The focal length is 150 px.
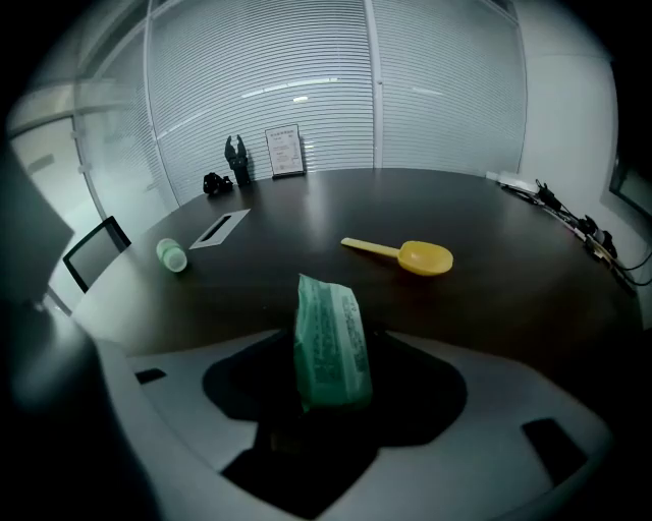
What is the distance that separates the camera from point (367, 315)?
0.394 ft

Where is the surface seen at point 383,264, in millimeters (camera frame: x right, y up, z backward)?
(61, -9, -167)

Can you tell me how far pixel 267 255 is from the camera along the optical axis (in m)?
0.197

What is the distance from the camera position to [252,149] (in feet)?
2.131

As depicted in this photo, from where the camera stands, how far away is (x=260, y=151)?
66.2 cm

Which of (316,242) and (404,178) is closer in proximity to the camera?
(316,242)

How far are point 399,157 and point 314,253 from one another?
2.790 ft

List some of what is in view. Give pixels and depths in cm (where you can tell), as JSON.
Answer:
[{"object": "yellow plastic scoop", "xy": [404, 254], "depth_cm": 15.0}, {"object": "green plastic packet", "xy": [327, 304]}]

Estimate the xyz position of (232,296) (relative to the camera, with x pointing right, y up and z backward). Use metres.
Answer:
(-0.102, -0.044, -0.146)

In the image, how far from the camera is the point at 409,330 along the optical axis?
0.105 m

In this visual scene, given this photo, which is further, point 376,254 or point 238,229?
point 238,229

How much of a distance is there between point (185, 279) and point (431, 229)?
378 mm

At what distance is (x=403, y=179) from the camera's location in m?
0.509

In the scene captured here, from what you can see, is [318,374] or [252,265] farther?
[252,265]

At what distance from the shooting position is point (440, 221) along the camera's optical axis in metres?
0.239

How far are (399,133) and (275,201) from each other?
0.756 m

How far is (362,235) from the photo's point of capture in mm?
217

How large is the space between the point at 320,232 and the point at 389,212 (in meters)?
0.143
